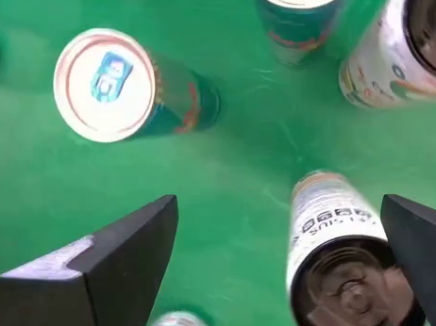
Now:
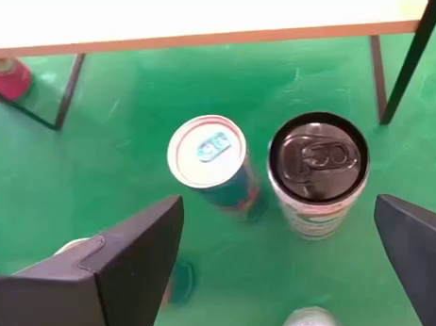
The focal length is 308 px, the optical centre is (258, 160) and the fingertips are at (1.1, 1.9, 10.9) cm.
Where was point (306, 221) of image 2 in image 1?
[392, 93]
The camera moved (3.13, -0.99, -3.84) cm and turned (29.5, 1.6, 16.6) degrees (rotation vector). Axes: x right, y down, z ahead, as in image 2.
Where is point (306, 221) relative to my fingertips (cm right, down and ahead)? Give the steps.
Same point in image 1: (392, 93)
Lens distortion: small
Corrected for the turn = (392, 93) rotated by (-29.5, -1.6, -16.6) degrees = (380, 218)
Shift in x = 380 - 306 = 74 px
Pixels from centre = 380 - 258 = 122 px
Depth = (focal length * move right - pixels from centre * move ahead) / shift = (308 * 3.13 - 122 * (-3.84)) / 74 = (964.04 - (-468.48)) / 74 = 1432.52 / 74 = 19.4 cm
Right of the camera = (x - centre x) * depth / focal length = (306 - 258) * 19.4 / 308 = 3.0 cm
Down from the camera = (y - centre y) * depth / focal length = (221 - 160) * 19.4 / 308 = 3.8 cm
Offset = (right, down, depth) - fingertips = (3.0, 3.8, 19.4) - (1.1, 1.9, 10.9) = (1.9, 1.9, 8.5) cm
Between the fingers? no
